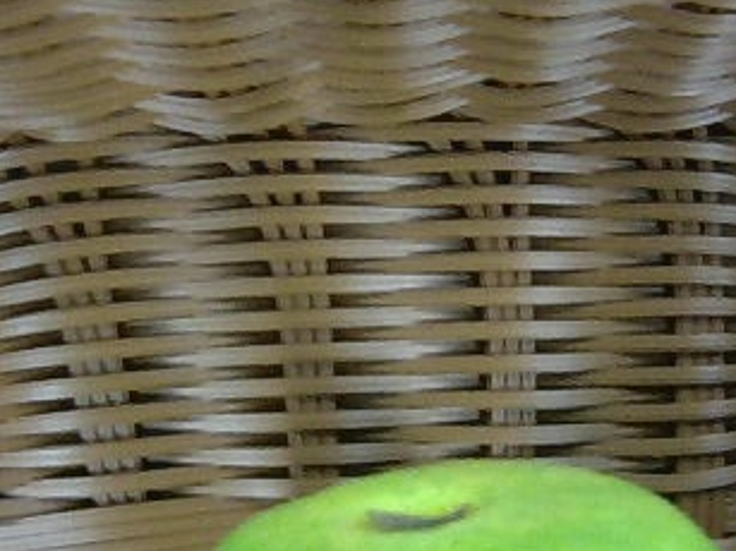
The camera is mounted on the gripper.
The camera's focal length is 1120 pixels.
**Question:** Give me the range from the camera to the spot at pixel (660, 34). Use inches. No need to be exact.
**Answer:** Roughly 7in

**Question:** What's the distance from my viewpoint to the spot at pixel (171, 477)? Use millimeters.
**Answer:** Roughly 182mm

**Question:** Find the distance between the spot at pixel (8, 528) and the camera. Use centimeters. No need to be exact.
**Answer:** Roughly 18cm

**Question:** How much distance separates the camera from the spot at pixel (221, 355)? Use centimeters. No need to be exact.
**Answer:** Roughly 18cm

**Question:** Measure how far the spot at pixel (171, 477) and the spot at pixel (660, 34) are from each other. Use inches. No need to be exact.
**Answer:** Roughly 4in

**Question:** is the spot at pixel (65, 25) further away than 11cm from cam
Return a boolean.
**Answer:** True

